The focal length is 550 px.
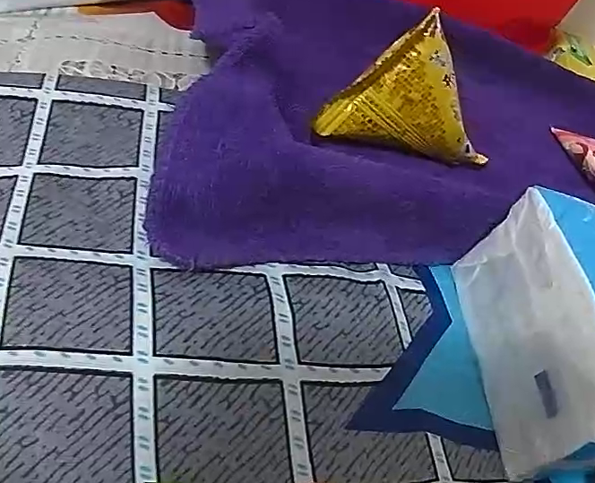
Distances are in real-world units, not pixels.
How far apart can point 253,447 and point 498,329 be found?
9.5cm

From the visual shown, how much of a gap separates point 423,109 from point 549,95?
209 mm

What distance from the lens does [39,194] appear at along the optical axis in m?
0.17

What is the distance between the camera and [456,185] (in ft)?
0.61

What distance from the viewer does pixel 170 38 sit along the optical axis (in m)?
0.28

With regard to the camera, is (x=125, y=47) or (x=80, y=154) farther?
(x=125, y=47)

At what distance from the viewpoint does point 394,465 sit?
0.479ft

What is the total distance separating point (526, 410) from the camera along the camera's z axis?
0.16 meters

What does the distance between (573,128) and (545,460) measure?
0.31 meters

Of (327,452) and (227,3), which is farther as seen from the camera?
(227,3)

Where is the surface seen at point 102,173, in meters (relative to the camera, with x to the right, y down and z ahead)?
(-0.068, -0.027, 0.188)

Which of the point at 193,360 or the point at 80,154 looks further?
the point at 80,154

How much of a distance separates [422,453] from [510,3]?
326 mm

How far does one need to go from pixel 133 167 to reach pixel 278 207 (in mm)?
60

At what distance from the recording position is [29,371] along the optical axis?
0.427 feet

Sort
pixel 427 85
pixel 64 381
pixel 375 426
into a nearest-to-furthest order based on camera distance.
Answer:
1. pixel 64 381
2. pixel 375 426
3. pixel 427 85

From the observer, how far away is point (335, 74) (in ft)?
0.94

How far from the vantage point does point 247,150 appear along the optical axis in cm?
16.6

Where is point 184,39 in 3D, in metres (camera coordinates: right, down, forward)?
(-0.060, -0.114, 0.287)

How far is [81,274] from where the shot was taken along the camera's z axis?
156 mm

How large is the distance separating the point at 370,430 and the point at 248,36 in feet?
0.47

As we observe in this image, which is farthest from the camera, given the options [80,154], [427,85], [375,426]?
[427,85]

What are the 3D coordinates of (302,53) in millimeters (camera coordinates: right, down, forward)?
(3, -103, 288)
